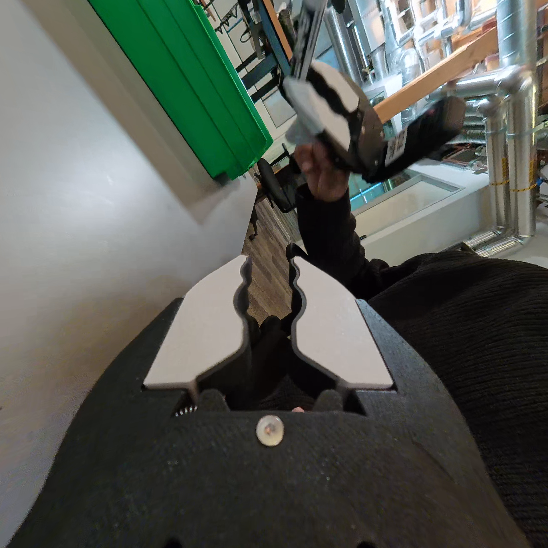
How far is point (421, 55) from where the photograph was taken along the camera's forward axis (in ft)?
9.887

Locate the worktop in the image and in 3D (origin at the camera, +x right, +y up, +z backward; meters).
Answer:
(74, 207), at (-0.119, 0.039, -0.137)

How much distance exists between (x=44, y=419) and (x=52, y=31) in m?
0.293

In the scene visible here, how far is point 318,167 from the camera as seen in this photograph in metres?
0.303

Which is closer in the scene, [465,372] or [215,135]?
[465,372]

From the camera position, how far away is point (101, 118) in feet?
0.641

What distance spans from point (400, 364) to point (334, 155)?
0.804 ft

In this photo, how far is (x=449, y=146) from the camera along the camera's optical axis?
3413mm

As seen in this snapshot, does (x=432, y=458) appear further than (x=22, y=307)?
No

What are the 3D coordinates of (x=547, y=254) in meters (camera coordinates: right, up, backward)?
(2.734, 0.198, -2.300)

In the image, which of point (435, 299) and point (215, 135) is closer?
point (435, 299)

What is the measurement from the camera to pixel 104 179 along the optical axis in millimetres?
168

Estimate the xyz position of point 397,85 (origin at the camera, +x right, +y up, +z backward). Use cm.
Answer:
(183.1, 279.9, -341.9)

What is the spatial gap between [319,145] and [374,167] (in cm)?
7.6

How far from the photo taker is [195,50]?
0.910 feet

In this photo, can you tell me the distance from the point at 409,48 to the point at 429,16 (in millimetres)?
483

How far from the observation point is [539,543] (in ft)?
0.437

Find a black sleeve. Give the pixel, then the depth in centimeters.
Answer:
[329, 237], 39.7 centimeters

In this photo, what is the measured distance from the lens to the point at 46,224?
0.391 ft
